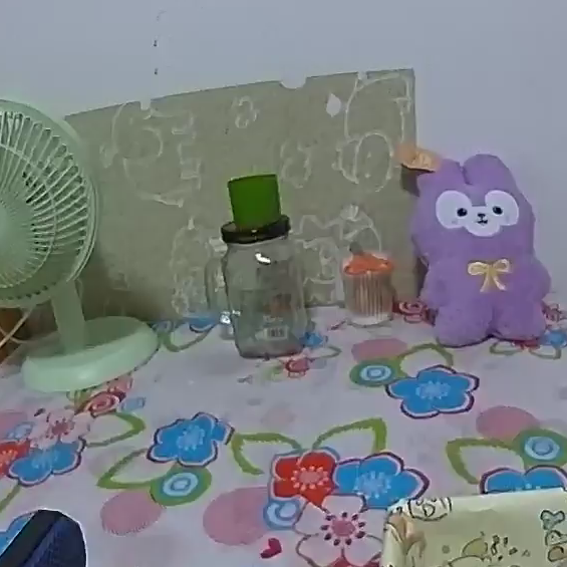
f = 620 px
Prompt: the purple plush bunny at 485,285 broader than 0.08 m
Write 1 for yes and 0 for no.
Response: 1

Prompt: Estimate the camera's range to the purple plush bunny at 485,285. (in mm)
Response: Around 609 mm.

